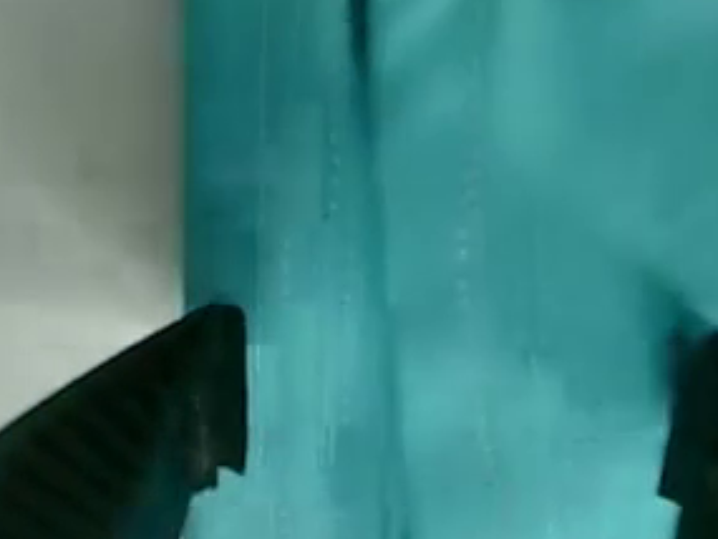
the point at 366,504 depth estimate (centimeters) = 13.7
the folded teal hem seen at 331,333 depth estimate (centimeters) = 12.8
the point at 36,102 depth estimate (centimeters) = 11.5
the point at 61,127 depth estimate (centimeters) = 11.6
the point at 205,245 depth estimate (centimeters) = 12.3
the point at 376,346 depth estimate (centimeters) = 12.8
